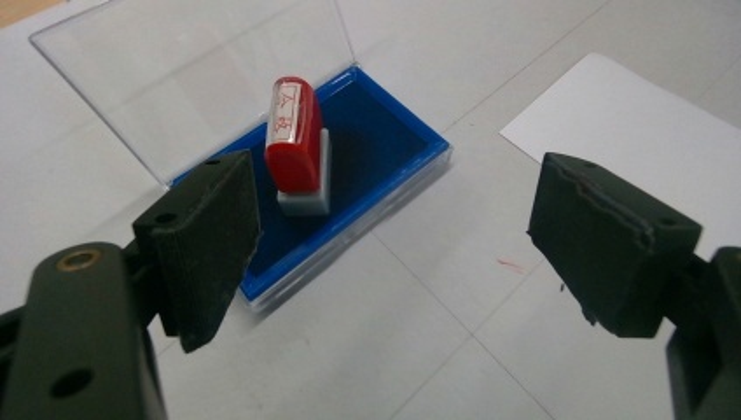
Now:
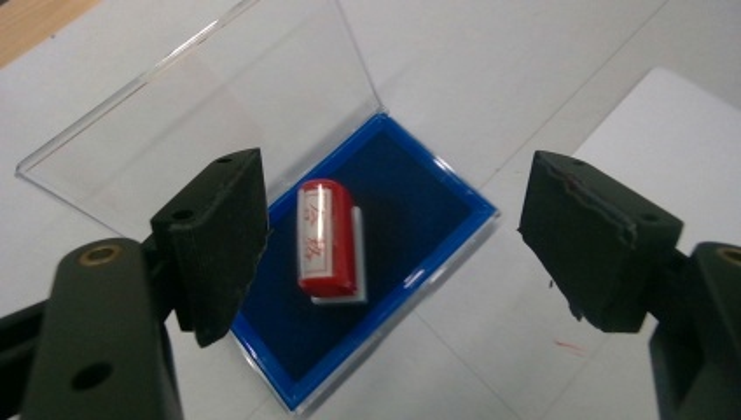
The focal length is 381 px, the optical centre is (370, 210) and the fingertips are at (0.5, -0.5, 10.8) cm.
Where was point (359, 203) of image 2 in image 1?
[328, 127]
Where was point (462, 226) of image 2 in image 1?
[418, 156]
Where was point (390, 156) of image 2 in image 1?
[361, 100]
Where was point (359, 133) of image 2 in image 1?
[335, 82]
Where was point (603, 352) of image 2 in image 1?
[540, 271]
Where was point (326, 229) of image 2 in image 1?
[294, 110]
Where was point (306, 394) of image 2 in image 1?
[265, 287]
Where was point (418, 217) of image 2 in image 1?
[380, 147]
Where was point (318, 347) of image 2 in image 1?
[280, 247]
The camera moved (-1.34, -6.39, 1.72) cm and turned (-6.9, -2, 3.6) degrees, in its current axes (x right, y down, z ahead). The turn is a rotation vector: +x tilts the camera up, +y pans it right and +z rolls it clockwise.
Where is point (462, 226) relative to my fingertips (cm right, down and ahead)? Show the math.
Match in image 1: (418, 156)
Lens distortion: small
With the camera's turn undone = (418, 156) rotated by (6.9, 2, -3.6) degrees = (428, 104)
Disparity in y = 104 - 226 = -122 px
Pixels from centre = 104 - 210 = -106 px
Depth = (focal length * move down - pixels from centre * move ahead) / disparity = (381 * (-6.39) - (-106) * 1.72) / (-122) = (-2434.59 - (-182.32)) / (-122) = -2252.27 / (-122) = 18.5 cm
Right of the camera = (x - centre x) * depth / focal length = (462 - 370) * 18.5 / 381 = 4.5 cm
Down from the camera = (y - centre y) * depth / focal length = (226 - 210) * 18.5 / 381 = 0.8 cm
Offset = (right, down, depth) - fingertips = (4.5, 0.8, 18.5) - (0.5, -0.5, 10.8) = (4.0, 1.3, 7.7) cm
Is that point where the fingertips would close? no
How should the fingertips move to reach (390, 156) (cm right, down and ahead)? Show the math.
Match in image 1: (361, 100)
Lens distortion: small
With the camera's turn undone = (361, 100) rotated by (6.9, 2, -3.6) degrees = (366, 49)
Disparity in y = 49 - 156 = -107 px
Pixels from centre = 49 - 210 = -161 px
Depth = (focal length * move down - pixels from centre * move ahead) / disparity = (381 * (-6.39) - (-161) * 1.72) / (-107) = (-2434.59 - (-276.92)) / (-107) = -2157.67 / (-107) = 20.2 cm
Right of the camera = (x - centre x) * depth / focal length = (390 - 370) * 20.2 / 381 = 1.1 cm
Down from the camera = (y - centre y) * depth / focal length = (156 - 210) * 20.2 / 381 = -2.9 cm
Offset = (right, down, depth) - fingertips = (1.1, -2.9, 20.2) - (0.5, -0.5, 10.8) = (0.6, -2.4, 9.4) cm
Is that point where the fingertips would close? no
